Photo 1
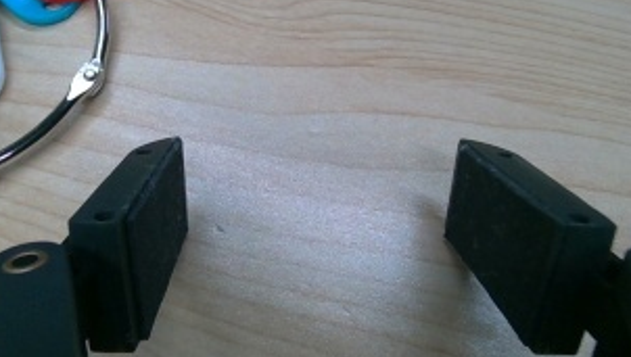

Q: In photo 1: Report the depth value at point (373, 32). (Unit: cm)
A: 13.7cm
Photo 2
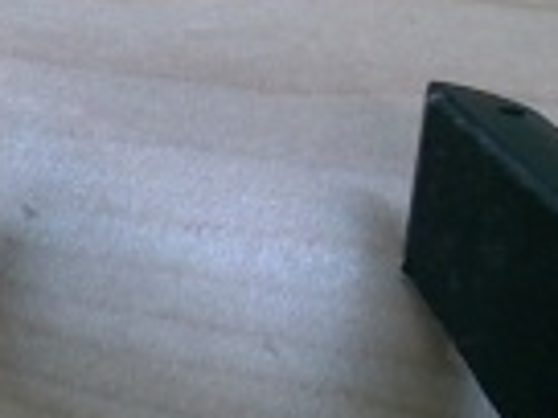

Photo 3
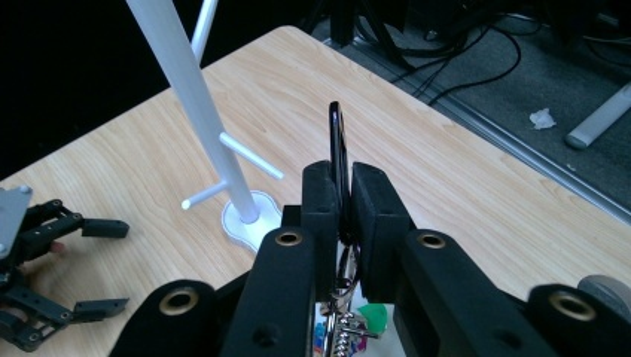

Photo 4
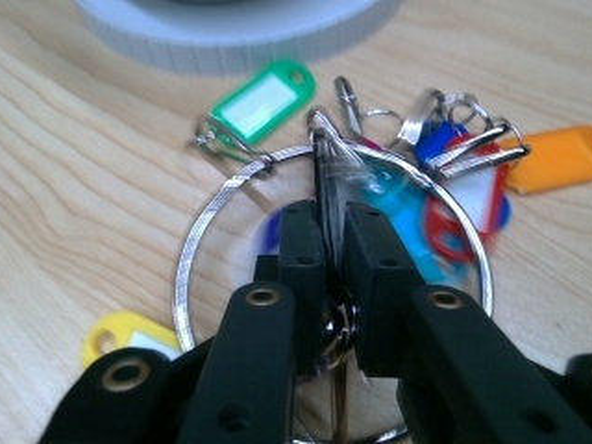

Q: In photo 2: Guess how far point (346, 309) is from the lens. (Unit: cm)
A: 11.2cm
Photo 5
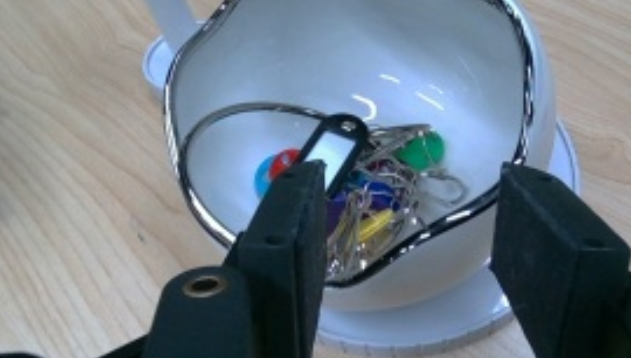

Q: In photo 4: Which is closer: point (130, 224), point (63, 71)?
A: Point (130, 224)
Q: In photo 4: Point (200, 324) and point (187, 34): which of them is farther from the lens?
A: Point (187, 34)
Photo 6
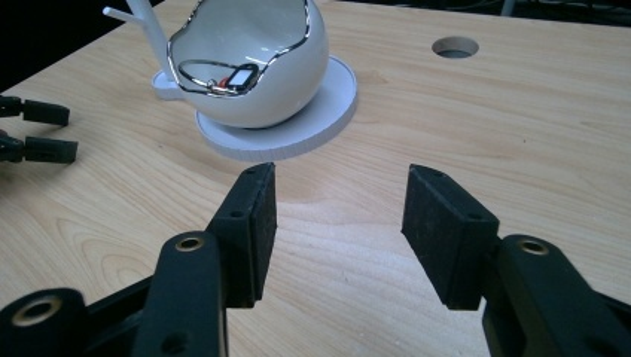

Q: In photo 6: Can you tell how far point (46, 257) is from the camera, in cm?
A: 26.2cm
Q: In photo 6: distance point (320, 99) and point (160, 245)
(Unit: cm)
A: 19.3cm
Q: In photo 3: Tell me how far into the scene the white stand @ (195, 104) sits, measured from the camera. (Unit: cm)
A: 20.0cm
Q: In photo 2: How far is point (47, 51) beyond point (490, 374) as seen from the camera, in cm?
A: 3.3cm
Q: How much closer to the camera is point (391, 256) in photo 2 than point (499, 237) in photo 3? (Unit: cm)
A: 19.7cm
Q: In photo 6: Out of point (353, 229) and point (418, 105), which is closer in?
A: Point (353, 229)
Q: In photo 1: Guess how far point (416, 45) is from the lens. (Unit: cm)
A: 13.6cm
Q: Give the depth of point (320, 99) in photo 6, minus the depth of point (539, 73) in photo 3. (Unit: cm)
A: -104.9cm
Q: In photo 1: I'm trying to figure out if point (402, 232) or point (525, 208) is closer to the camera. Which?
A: Point (525, 208)
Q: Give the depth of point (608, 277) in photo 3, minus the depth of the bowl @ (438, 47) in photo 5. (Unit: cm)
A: 7.8cm
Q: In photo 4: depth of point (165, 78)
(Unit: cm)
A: 16.6cm
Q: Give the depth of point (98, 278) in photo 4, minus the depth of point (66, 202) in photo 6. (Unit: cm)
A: -17.3cm
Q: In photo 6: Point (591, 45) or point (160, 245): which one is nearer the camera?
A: Point (160, 245)
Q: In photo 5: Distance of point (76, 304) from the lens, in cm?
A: 24.8cm
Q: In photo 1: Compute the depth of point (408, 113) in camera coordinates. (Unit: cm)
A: 12.5cm
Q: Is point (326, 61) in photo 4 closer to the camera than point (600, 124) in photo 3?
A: Yes
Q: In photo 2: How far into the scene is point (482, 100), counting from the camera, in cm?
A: 9.3cm
